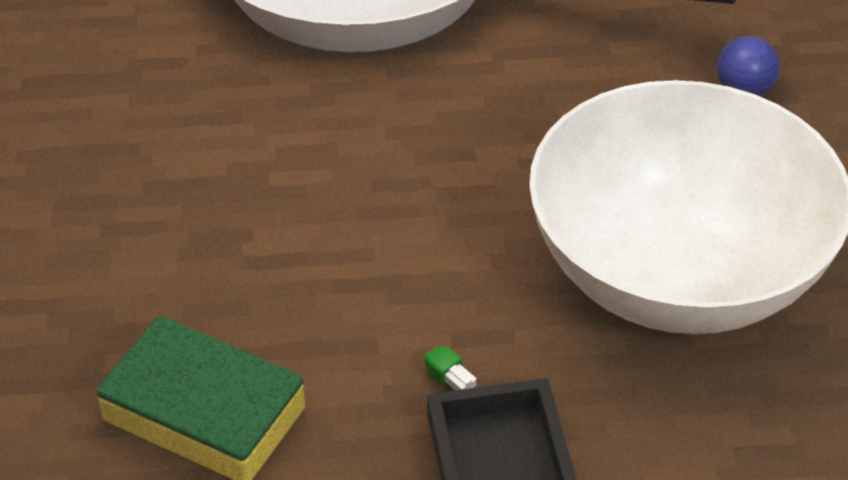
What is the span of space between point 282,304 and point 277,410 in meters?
0.109

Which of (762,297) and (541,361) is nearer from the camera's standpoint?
(762,297)

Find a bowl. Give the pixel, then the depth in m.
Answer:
(689, 204), 1.119 m

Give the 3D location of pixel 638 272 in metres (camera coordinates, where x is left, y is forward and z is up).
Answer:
(-0.135, 1.083, -0.020)

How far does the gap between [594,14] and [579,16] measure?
11 mm

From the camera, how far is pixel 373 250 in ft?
3.617

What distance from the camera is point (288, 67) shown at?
1226 mm

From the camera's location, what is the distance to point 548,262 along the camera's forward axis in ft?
3.591

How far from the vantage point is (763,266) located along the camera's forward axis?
1081 mm

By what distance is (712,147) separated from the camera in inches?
43.89

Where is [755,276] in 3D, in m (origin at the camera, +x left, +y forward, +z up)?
(-0.207, 1.077, -0.023)

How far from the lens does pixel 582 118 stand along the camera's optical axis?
1089mm

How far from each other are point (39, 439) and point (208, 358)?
0.108 m

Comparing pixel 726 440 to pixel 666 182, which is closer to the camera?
pixel 726 440

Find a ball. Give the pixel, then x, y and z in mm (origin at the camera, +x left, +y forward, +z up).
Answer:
(748, 65), at (-220, 1171, 119)

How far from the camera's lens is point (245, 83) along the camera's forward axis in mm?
1214

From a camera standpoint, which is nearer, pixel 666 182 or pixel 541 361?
pixel 541 361

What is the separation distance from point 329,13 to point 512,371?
0.356 metres

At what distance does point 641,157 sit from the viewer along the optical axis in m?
1.118
